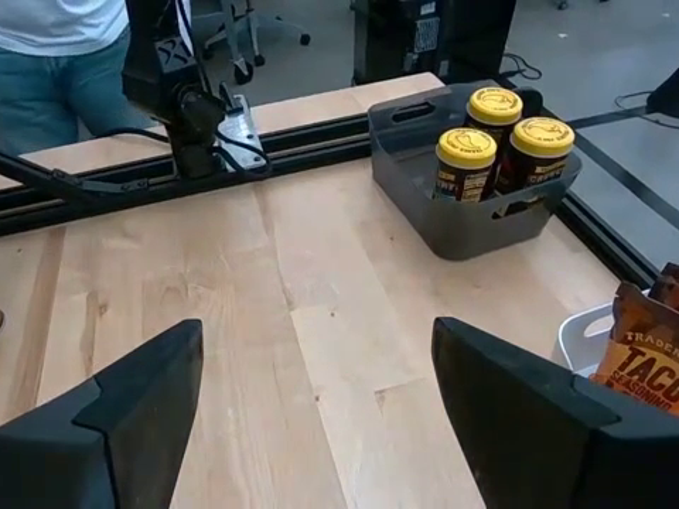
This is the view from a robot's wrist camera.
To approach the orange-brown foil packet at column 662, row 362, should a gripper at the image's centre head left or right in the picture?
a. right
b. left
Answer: a. right
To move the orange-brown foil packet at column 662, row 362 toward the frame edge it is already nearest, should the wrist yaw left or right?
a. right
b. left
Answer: b. left
